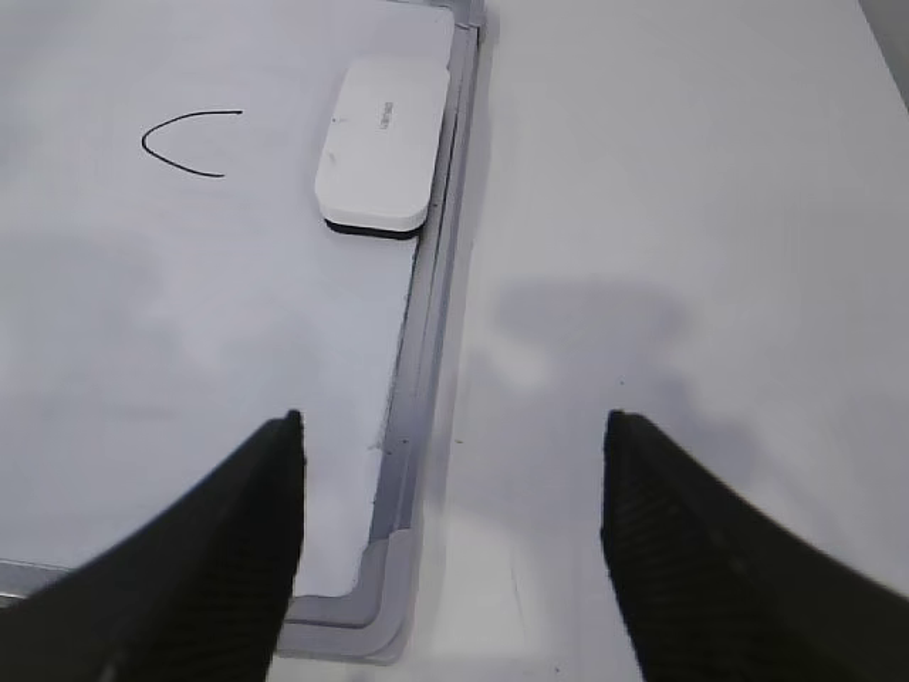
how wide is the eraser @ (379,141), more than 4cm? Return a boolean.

true

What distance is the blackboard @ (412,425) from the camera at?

32.2cm

